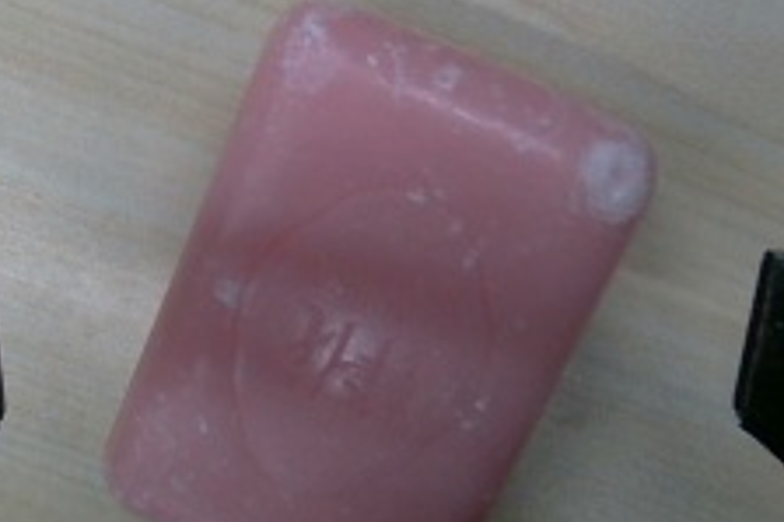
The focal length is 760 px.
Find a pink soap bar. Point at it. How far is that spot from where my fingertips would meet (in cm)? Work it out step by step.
Where the fingertips would meet: at (356, 268), depth ≈ 11.2 cm
Pink soap bar: at (428, 197), depth ≈ 9.4 cm
Forward = object depth − fingertip depth = 9.4 − 11.2 = -1.8 cm
Right of the fingertips ≈ 0.8 cm
Down from the fingertips ≈ -1.0 cm
Distance = √(forward² + right² + down²) = √((-1.8)² + 0.8² + (-1.0)²) = 2.2 cm
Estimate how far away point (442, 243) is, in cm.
9.5
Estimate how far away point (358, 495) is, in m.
0.102
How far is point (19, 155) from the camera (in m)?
0.132
